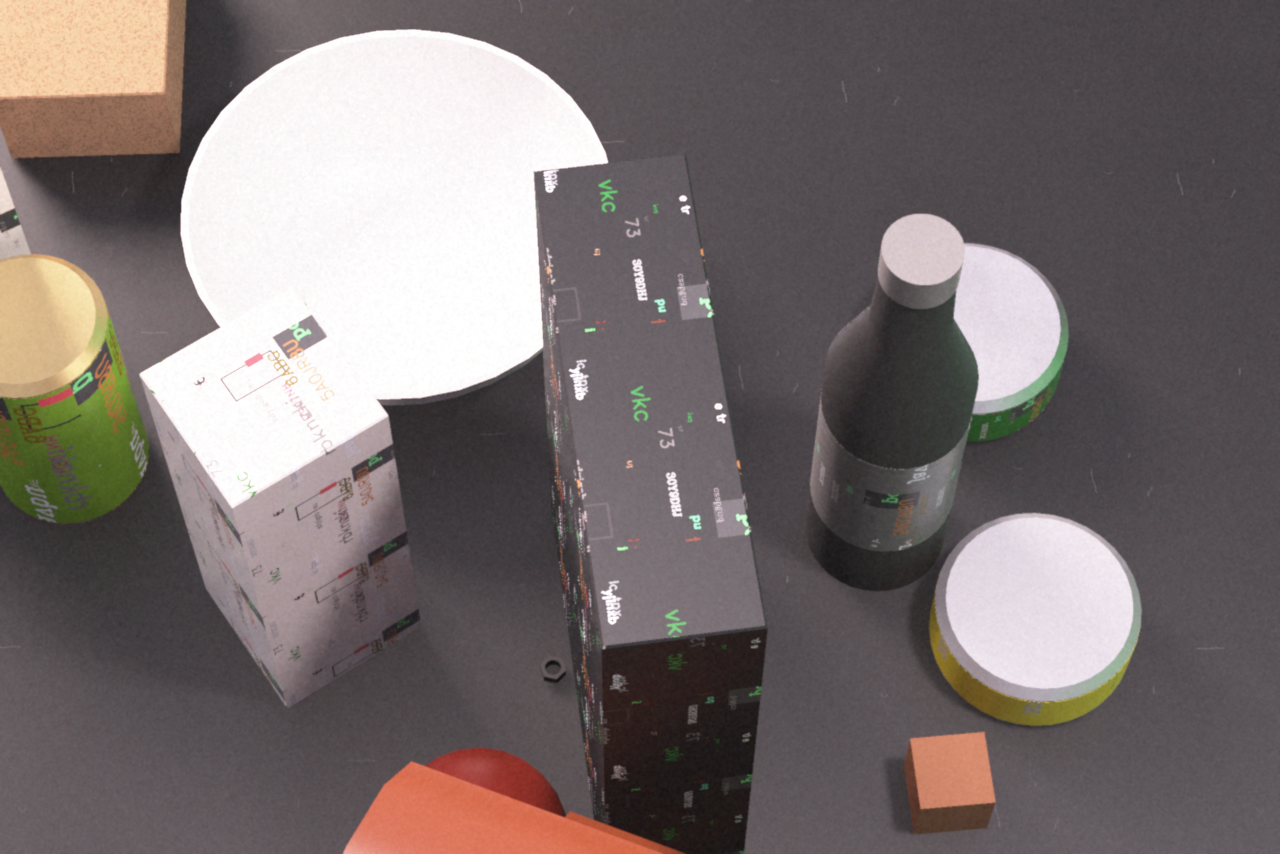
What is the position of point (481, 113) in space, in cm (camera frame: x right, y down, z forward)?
(-7.2, -14.2, 131.2)

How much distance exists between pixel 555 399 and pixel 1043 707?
0.864 feet

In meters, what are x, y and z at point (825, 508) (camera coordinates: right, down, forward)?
(0.076, 0.034, 1.194)

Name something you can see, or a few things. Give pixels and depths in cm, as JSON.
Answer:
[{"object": "can", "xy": [64, 396], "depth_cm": 115.2}]

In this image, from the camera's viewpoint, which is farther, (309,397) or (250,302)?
(250,302)

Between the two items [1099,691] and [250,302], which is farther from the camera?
[250,302]

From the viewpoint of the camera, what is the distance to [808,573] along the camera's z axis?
123.9cm

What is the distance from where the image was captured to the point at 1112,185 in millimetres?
1330

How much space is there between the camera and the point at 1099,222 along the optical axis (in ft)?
4.334

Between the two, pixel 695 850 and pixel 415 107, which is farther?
pixel 415 107

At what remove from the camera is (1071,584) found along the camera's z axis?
119.8 cm

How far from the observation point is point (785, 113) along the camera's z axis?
134.8 cm

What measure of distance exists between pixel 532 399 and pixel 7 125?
27.0 centimetres

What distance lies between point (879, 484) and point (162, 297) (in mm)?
354

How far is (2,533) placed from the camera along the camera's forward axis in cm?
124.6

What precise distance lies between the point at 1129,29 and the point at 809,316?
22.0 centimetres

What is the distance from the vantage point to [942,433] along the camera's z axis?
3.657 feet

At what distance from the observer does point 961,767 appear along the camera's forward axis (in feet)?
3.826
